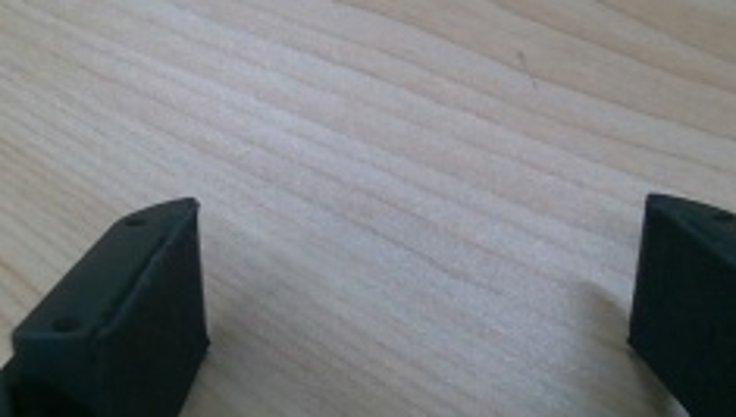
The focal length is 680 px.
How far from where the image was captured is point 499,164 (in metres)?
0.132

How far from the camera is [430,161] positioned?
0.132m

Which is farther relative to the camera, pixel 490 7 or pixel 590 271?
pixel 490 7

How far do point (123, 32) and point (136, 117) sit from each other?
0.024 metres

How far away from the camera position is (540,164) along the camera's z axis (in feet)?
0.432

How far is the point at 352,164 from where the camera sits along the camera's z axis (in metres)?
0.131

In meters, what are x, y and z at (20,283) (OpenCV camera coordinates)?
(-0.061, 0.013, 0.119)

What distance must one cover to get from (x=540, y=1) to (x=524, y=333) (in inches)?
3.00

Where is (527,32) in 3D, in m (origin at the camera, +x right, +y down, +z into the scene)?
(0.034, -0.038, 0.146)

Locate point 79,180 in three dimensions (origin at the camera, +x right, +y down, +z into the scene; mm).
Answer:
(-55, -5, 128)

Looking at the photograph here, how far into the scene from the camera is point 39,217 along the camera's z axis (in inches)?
4.90

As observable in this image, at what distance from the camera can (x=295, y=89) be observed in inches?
5.49

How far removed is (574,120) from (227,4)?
7.9cm

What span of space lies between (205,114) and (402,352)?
0.203 ft

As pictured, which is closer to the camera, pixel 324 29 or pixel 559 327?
pixel 559 327

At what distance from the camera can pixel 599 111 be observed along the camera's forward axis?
137mm

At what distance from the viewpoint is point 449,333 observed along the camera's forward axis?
0.116 m

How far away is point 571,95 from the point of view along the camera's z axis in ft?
0.456
